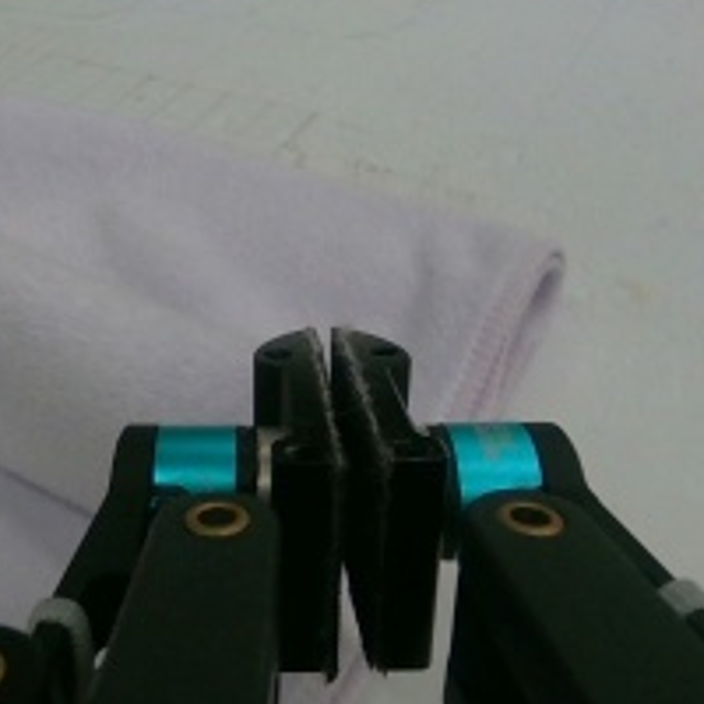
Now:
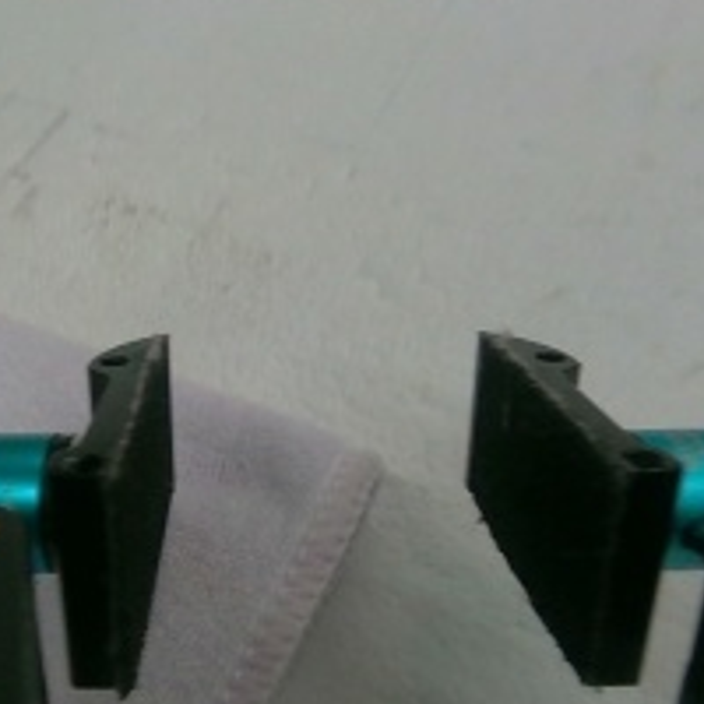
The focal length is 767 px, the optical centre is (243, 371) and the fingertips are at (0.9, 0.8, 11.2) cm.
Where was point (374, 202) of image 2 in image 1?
[538, 172]
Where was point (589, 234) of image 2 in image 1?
[680, 193]
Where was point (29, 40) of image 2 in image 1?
[277, 71]
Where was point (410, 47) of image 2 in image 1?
[551, 87]
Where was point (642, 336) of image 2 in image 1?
out of view
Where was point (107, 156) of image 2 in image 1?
[350, 139]
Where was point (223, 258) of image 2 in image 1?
[442, 196]
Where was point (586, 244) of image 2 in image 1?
[678, 199]
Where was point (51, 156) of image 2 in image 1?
[309, 138]
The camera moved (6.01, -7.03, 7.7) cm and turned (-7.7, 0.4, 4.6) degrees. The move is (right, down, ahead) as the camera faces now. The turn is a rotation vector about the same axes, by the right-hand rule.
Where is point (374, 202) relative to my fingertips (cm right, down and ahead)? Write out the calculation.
In image 1: (538, 172)
Lens distortion: small
With the camera's turn undone = (538, 172) rotated by (7.7, -0.4, -4.6) degrees = (524, 34)
Disparity in y = 34 - 202 = -168 px
Pixels from centre = 34 - 371 = -337 px
Depth = (focal length * move down - pixels from centre * move ahead) / disparity = (767 * (-7.03) - (-337) * 7.7) / (-168) = (-5392.01 - (-2594.9)) / (-168) = -2797.11 / (-168) = 16.6 cm
Right of the camera = (x - centre x) * depth / focal length = (374 - 243) * 16.6 / 767 = 2.8 cm
Down from the camera = (y - centre y) * depth / focal length = (202 - 371) * 16.6 / 767 = -3.7 cm
Offset = (right, down, depth) - fingertips = (2.8, -3.7, 16.6) - (0.9, 0.8, 11.2) = (1.9, -4.5, 5.4) cm
Is that point where the fingertips would close? no
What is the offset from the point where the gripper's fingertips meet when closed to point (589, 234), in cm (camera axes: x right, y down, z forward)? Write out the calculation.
In image 1: (680, 193)
Lens distortion: small
With the camera's turn undone = (680, 193) rotated by (7.7, -0.4, -4.6) degrees = (672, 45)
Disparity in y = 45 - 234 = -189 px
Pixels from centre = 45 - 371 = -326 px
Depth = (focal length * move down - pixels from centre * move ahead) / disparity = (767 * (-7.03) - (-326) * 7.7) / (-189) = (-5392.01 - (-2510.2)) / (-189) = -2881.81 / (-189) = 15.2 cm
Right of the camera = (x - centre x) * depth / focal length = (589 - 243) * 15.2 / 767 = 6.9 cm
Down from the camera = (y - centre y) * depth / focal length = (234 - 371) * 15.2 / 767 = -2.7 cm
Offset = (right, down, depth) - fingertips = (6.9, -2.7, 15.2) - (0.9, 0.8, 11.2) = (6.0, -3.5, 4.0) cm
Is that point where the fingertips would close? no
